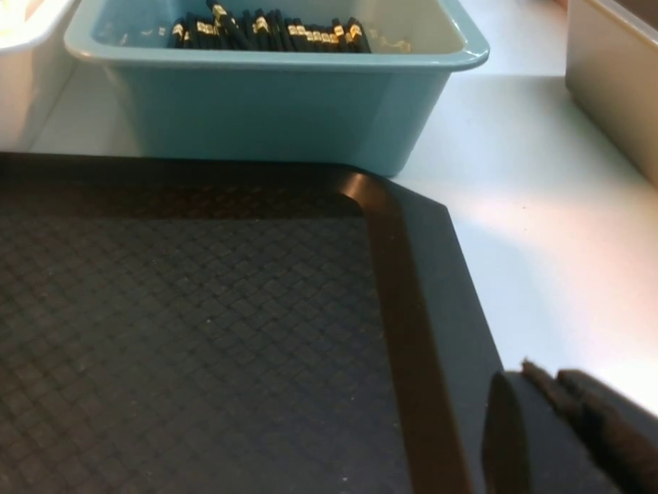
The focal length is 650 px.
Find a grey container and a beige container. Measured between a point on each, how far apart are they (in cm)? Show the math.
Grey container: at (256, 106), depth ~ 37.8 cm
Beige container: at (656, 91), depth ~ 41.0 cm
Offset across the image ~ 25.0 cm
Depth offset = 41.0 - 37.8 = 3.2 cm
Total distance = sqrt(offset across the image**2 + depth offset**2) = sqrt(25.0**2 + 3.2**2) = 25.2 cm
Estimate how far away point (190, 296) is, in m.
0.32
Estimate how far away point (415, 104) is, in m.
0.38
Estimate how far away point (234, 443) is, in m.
0.26
